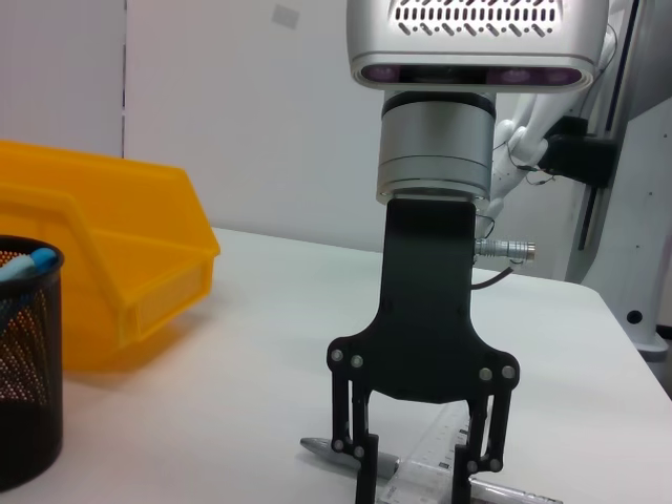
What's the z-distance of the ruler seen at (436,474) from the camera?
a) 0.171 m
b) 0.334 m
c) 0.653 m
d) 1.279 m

b

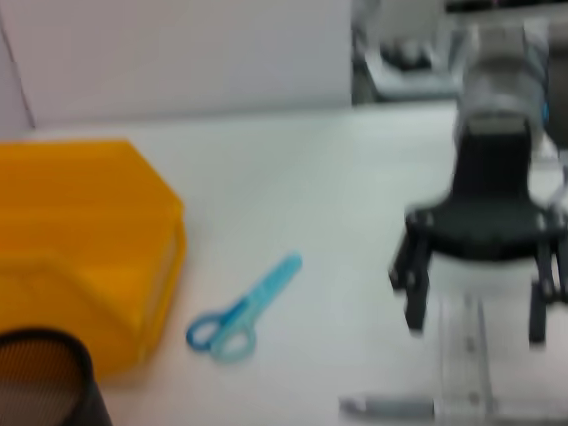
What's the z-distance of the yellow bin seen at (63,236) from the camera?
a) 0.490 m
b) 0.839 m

a

